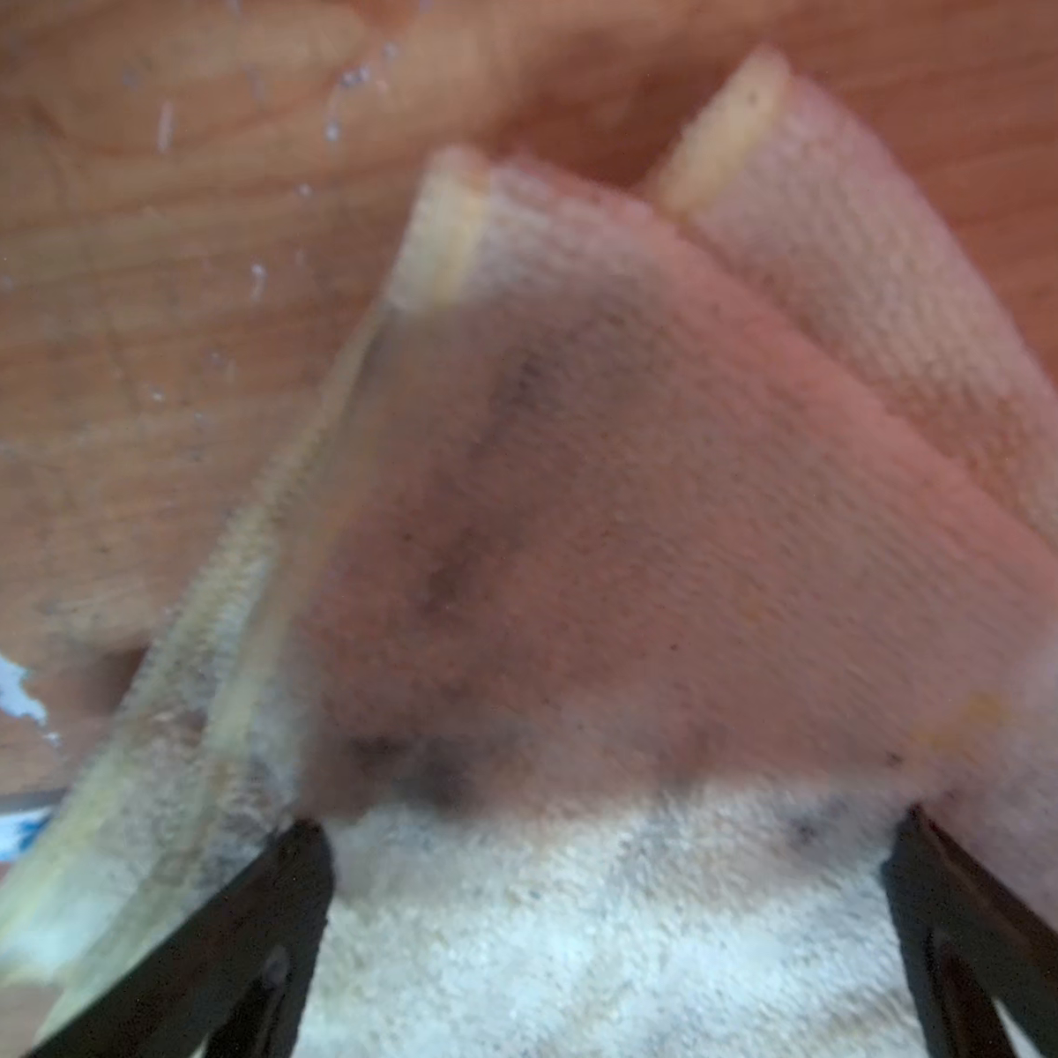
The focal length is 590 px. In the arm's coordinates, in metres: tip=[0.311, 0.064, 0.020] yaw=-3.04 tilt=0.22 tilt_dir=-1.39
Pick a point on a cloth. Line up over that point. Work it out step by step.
Cloth: pixel (651, 589)
Where the gripper would land: (616, 853)
Error right in the image ≈ 0.004 m
Error up in the image ≈ 0.044 m
Image right, in the arm's axes = (cos(yaw), sin(yaw)) = (cos(-3.04), sin(-3.04)) = (-0.995, -0.101)
Image up, in the arm's axes = (-sin(yaw), cos(yaw)) = (0.101, -0.995)
Move = error right * image right + error up * image up = 0.004 * (-0.995, -0.101) + 0.044 * (0.101, -0.995) = (0.000, -0.044) m
Target = tip + move = (0.311, 0.064) + (0.000, -0.044) = (0.311, 0.020) m
Distance to move = sqrt(0.000^2 + (-0.044)^2) = 0.044 m
Already lined up (within 0.02 m)? 0.044 >= 0.02, so no
